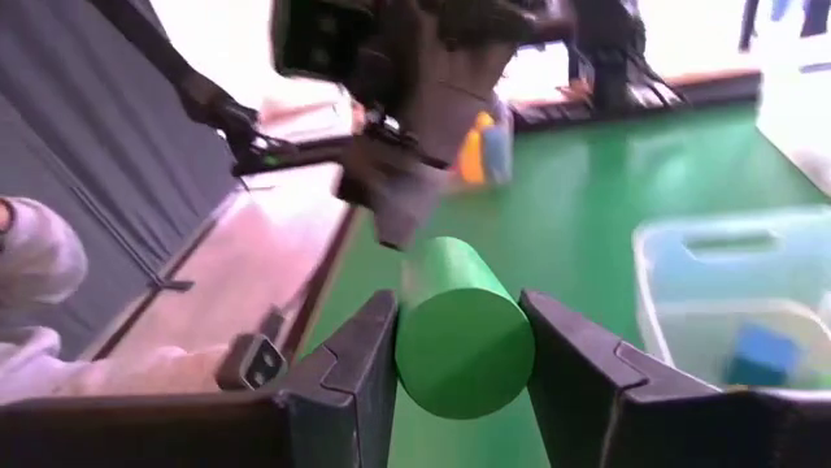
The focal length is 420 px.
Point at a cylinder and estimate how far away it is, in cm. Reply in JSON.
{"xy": [462, 341], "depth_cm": 9.0}
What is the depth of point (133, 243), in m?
1.98
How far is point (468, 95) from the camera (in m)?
0.18
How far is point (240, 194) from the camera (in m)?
2.68
